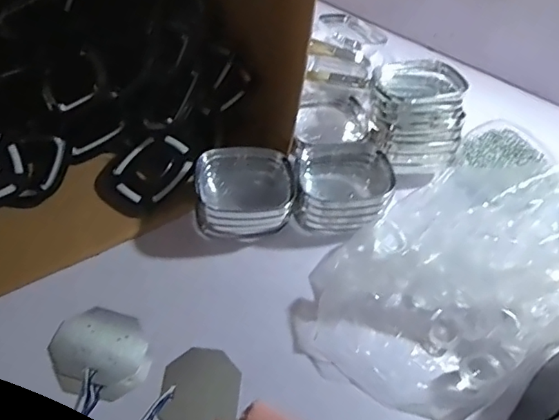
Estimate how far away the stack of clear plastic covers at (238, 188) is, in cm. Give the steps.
Edges: (195, 192), (295, 192)
Real span: about 12.4 cm
Span in the image = 295 - 195 = 100 px
Focal length: about 510 px
Depth = focal length * real span / span in the image = 510 * 12.4 / 100 = 63.2 cm
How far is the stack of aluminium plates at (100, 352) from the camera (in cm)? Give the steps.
Edges: (47, 349), (148, 349)
Real span: about 10.9 cm
Span in the image = 148 - 47 = 101 px
Depth = focal length * real span / span in the image = 510 * 10.9 / 101 = 55.0 cm
